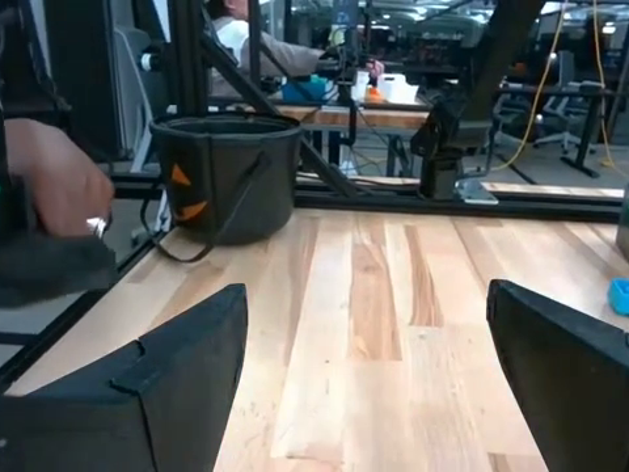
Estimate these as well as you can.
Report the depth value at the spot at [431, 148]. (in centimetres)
Roughly 59.2 centimetres.
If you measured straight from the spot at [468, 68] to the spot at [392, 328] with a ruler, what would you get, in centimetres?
Roughly 35.1 centimetres.
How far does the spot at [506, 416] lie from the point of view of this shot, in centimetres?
Roughly 28.3 centimetres.
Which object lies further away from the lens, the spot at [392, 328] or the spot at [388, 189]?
The spot at [388, 189].
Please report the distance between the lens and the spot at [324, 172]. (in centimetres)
Roughly 63.1 centimetres.
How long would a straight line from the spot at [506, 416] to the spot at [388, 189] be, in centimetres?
Roughly 43.5 centimetres.
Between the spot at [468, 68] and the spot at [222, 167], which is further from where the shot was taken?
The spot at [468, 68].
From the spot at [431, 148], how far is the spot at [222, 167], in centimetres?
Roughly 30.1 centimetres.
